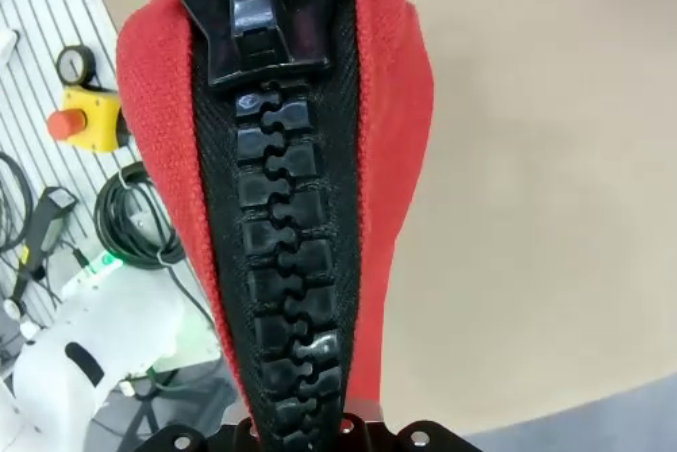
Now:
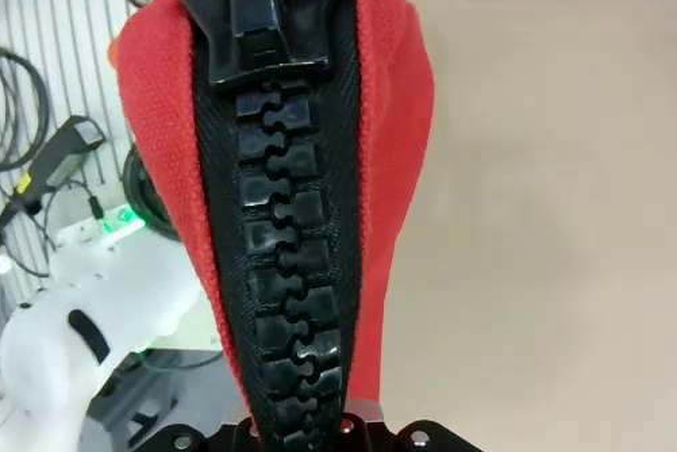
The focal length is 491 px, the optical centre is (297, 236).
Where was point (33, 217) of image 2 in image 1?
[40, 282]
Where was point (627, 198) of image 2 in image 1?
[486, 112]
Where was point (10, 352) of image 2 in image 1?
[20, 379]
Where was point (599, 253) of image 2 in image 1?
[478, 172]
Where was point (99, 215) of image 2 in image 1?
[84, 264]
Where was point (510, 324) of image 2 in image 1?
[419, 262]
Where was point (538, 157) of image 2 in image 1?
hidden
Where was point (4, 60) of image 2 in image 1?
out of view
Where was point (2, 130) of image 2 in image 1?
out of view
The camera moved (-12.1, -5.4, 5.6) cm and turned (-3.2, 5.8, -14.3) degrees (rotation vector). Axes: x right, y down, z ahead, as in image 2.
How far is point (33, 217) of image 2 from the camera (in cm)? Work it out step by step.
In image 1: (40, 282)
Lens distortion: too large to triangulate
Depth by eye ≈ 63.3 cm
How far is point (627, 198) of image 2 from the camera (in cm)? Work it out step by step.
In image 1: (486, 112)
Lens distortion: too large to triangulate
Depth by eye ≈ 32.3 cm
